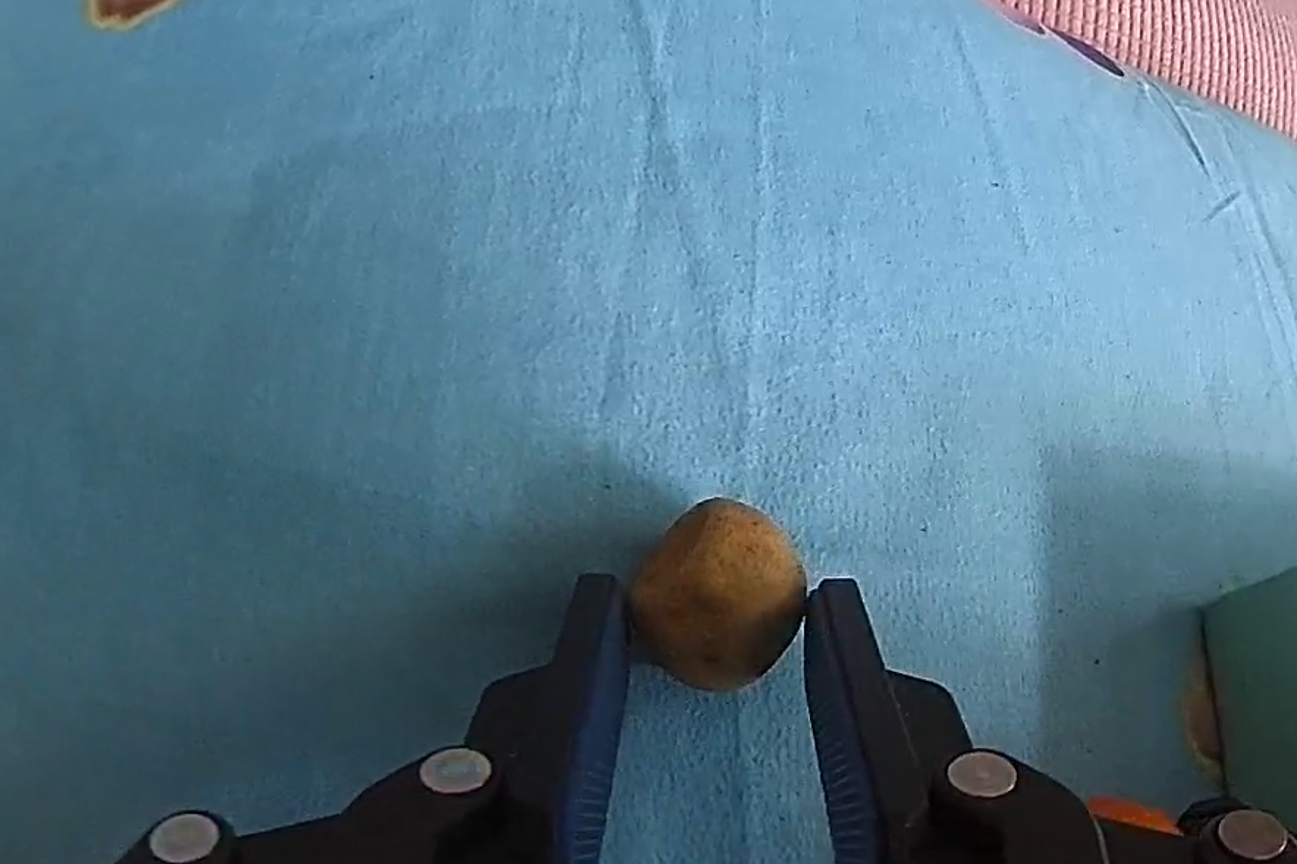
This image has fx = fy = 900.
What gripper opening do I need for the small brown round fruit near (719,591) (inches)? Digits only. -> 1.0
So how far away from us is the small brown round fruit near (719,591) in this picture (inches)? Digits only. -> 4.6
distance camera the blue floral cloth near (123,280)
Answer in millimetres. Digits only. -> 117
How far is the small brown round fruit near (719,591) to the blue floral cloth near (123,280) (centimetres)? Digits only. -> 10.1
